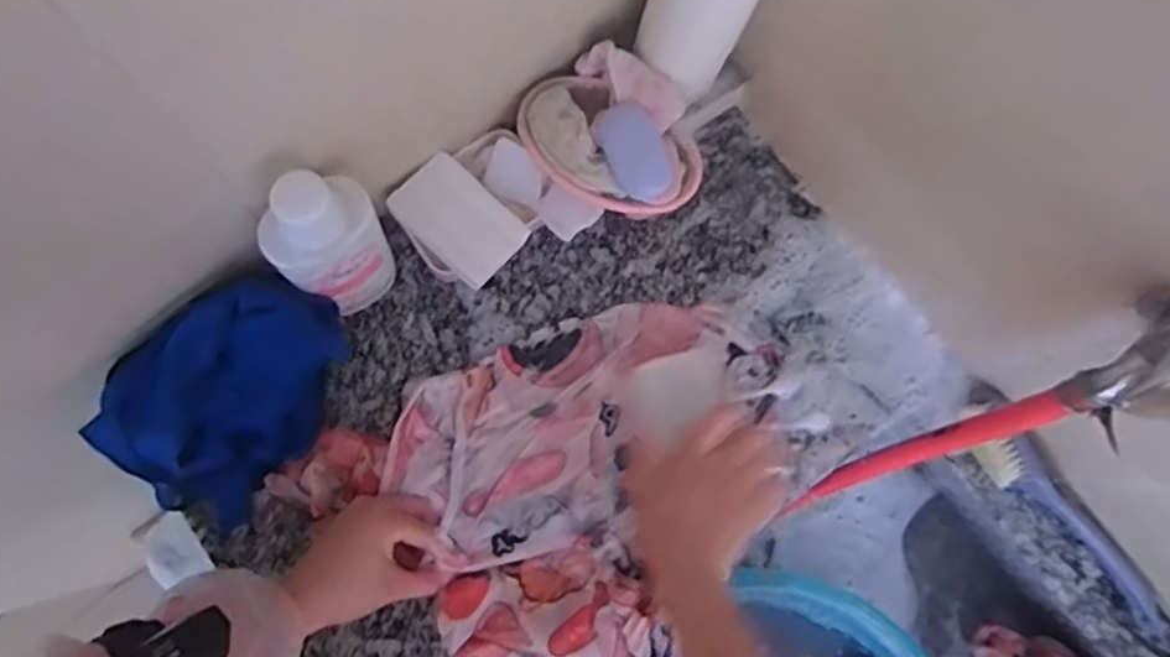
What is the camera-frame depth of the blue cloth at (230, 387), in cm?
62.1
